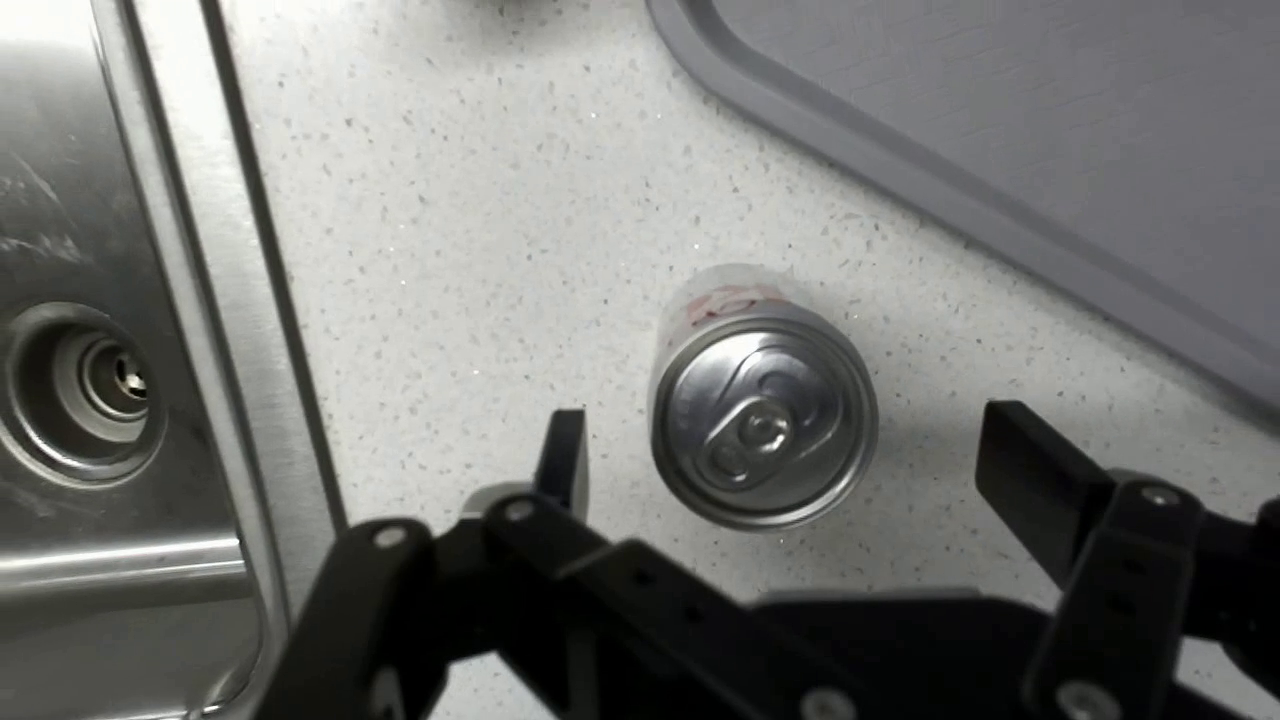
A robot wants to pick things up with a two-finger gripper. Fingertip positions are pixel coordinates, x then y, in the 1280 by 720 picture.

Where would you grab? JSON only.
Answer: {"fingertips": [[620, 439], [897, 361]]}

